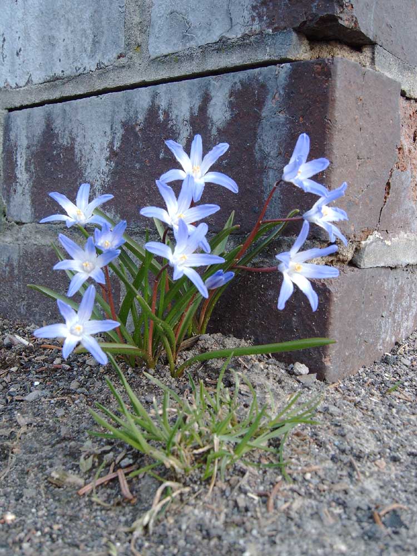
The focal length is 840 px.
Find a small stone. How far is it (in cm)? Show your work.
Position in the image: (65, 479)
Edge pixels: (48, 476), (83, 482)
Span in the image = sqrt((83 - 48)**2 + (482 - 476)**2) = 36 px
Physical span ~ 1.4 cm
Depth = focal length * physical span / span in the image = 840 * 1.4 / 36 = 32.7 cm
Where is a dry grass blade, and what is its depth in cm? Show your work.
Position in the image: (103, 480)
Edge pixels: (77, 493), (135, 465)
Span in the image = sqrt((135 - 77)**2 + (493 - 465)**2) = 64 px
Physical span ~ 2.5 cm
Depth = focal length * physical span / span in the image = 840 * 2.5 / 64 = 32.8 cm
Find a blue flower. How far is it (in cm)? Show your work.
Position in the image: (303, 269)
Edge pixels: (283, 308), (307, 222)
Span in the image = sqrt((307 - 283)**2 + (308 - 222)**2) = 89 px
Physical span ~ 3.7 cm
Depth = focal length * physical span / span in the image = 840 * 3.7 / 89 = 34.9 cm
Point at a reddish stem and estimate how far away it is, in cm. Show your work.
Position in the image: (153, 308)
Edge pixels: (150, 357), (163, 265)
Span in the image = sqrt((163 - 150)**2 + (357 - 265)**2) = 93 px
Physical span ~ 4.1 cm
Depth = focal length * physical span / span in the image = 840 * 4.1 / 93 = 37.0 cm
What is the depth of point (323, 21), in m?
0.383
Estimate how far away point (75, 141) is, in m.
0.475
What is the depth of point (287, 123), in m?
0.392
